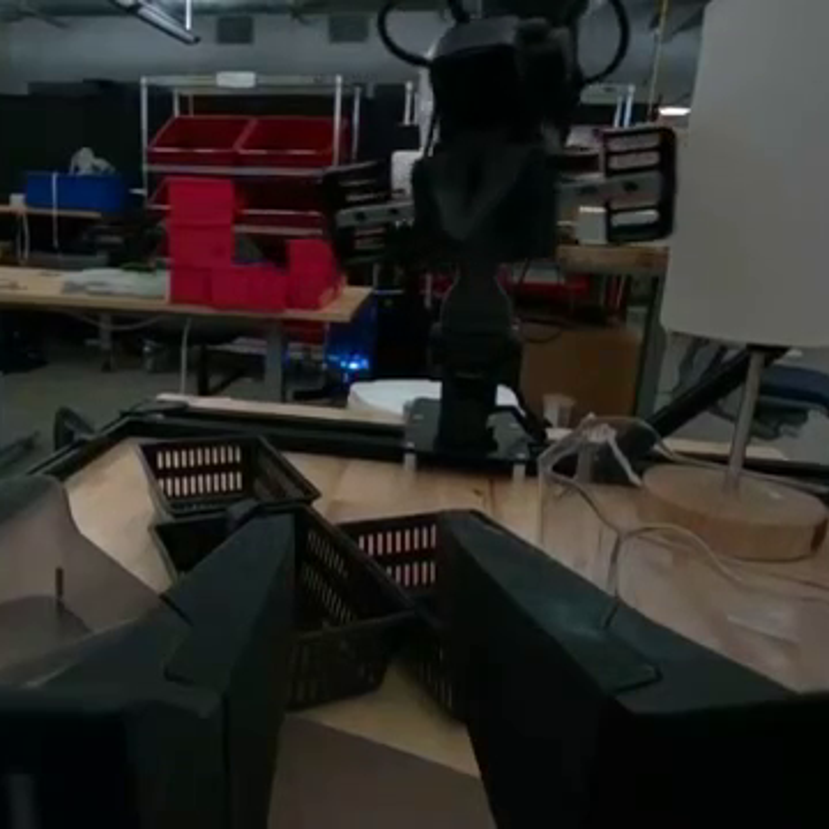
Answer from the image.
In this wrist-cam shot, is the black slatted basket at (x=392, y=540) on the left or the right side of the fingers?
Right, judging by the image.
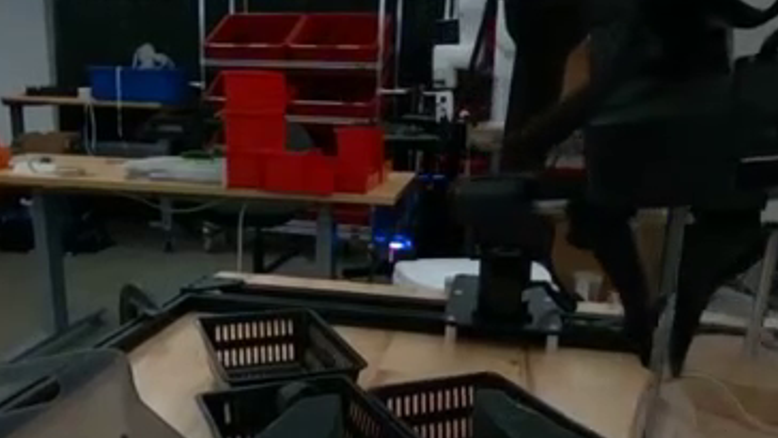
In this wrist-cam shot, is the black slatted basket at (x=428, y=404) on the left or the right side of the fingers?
Right, judging by the image.
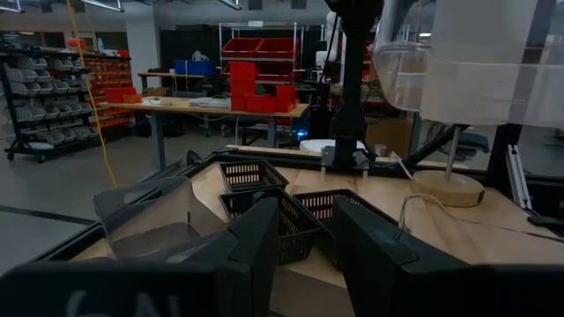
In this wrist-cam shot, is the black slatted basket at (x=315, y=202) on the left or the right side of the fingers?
Right, judging by the image.
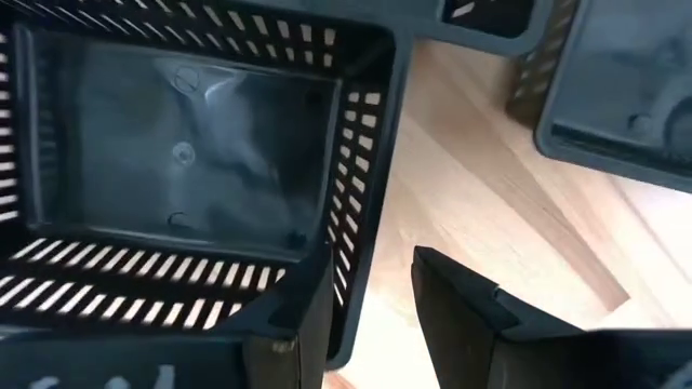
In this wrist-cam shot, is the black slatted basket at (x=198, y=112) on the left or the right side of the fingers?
Left, judging by the image.
